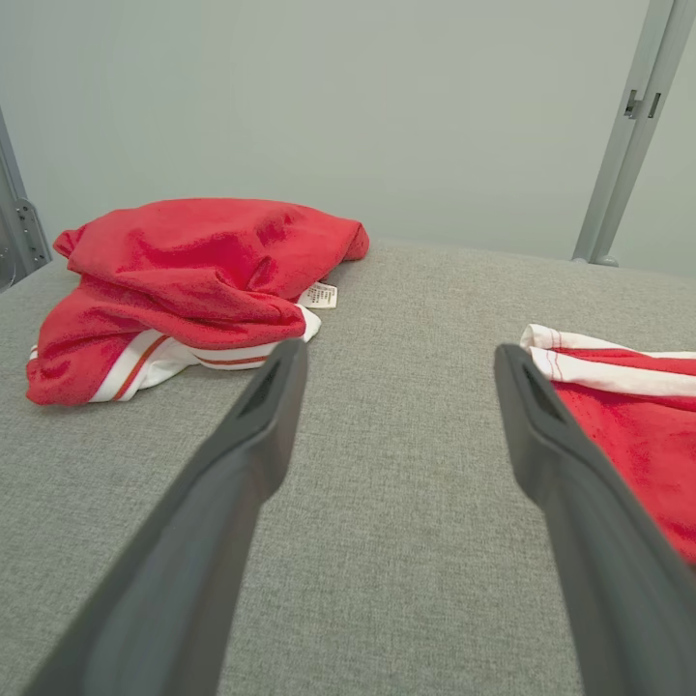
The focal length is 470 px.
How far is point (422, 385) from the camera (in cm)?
27.6
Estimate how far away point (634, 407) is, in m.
0.251
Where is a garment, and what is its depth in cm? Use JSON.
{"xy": [217, 283], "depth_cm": 24.3}
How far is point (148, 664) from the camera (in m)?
0.052
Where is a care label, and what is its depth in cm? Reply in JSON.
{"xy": [320, 296], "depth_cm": 34.3}
